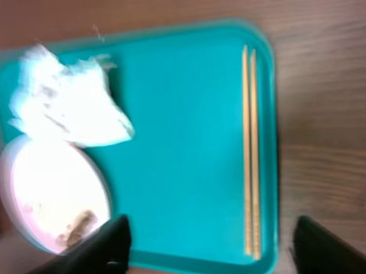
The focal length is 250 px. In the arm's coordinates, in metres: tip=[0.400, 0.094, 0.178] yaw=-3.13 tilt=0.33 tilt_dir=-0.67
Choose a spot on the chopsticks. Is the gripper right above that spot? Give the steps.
Chopsticks: at (251, 146)
Going straight down, the gripper lands at: (257, 132)
Gap right in the picture: about -0.005 m
Gap up in the picture: about -0.016 m
Picture right, in the arm's axes = (cos(yaw), sin(yaw)) = (cos(-3.13), sin(-3.13)) = (-1.000, -0.012)
Picture up, in the arm's axes = (-sin(yaw), cos(yaw)) = (0.012, -1.000)
Move = gap right * picture right + gap up * picture up = -0.005 * (-1.000, -0.012) + (-0.016) * (0.012, -1.000) = (0.005, 0.016) m
Target = tip + move = (0.400, 0.094) + (0.005, 0.016) = (0.405, 0.110) m
Length of the move = sqrt(0.005^2 + 0.016^2) = 0.017 m
Lined up (within 0.02 m)? 0.017 < 0.02, so yes
